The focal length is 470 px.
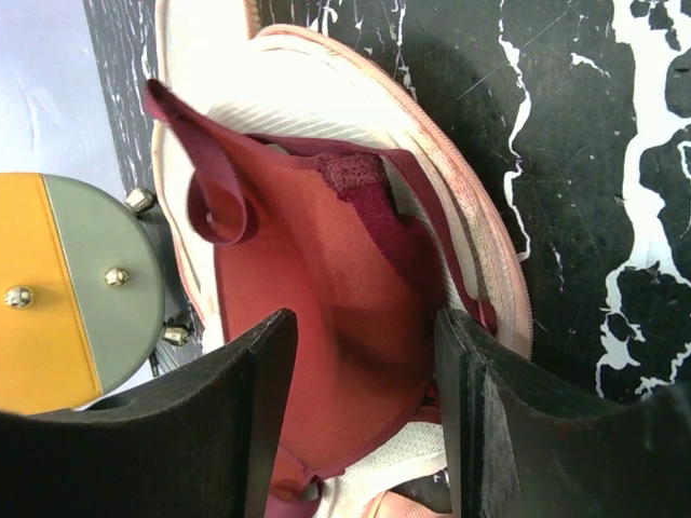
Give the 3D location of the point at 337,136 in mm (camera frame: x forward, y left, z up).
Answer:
(153, 2, 40)

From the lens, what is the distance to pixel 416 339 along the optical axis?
0.15m

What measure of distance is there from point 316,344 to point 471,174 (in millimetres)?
75

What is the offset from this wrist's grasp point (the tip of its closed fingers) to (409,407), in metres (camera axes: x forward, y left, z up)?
(0.006, -0.015, -0.031)

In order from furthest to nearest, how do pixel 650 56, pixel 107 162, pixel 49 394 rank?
pixel 107 162, pixel 49 394, pixel 650 56

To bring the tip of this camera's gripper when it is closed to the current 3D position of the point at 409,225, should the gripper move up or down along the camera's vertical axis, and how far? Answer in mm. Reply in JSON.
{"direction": "up", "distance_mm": 29}

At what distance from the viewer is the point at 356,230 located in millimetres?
135

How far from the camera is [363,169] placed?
0.436ft

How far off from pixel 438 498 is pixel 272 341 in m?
0.13

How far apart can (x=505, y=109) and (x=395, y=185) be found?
0.123ft

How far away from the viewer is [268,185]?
151 mm

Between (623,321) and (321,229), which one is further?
(321,229)

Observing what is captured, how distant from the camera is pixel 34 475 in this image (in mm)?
43

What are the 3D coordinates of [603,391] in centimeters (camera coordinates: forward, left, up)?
(12.0, -7.0, -3.6)

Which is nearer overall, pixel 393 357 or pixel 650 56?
pixel 650 56

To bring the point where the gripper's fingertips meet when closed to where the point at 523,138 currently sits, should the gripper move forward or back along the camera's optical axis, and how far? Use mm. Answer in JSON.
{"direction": "back", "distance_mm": 24}

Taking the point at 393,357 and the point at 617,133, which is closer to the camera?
the point at 617,133

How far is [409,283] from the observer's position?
0.14 metres

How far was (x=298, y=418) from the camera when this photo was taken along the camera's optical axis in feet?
0.57

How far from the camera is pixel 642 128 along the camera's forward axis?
9.8 cm

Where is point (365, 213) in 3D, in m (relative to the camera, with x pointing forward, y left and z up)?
(0.133, -0.006, 0.013)

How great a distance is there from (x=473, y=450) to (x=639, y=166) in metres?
0.07

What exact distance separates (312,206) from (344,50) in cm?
4.8

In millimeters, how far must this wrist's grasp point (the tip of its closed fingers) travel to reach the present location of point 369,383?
23

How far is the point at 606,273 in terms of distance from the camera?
11.2cm

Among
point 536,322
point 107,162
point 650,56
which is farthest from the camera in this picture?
point 107,162

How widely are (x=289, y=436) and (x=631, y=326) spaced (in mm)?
128
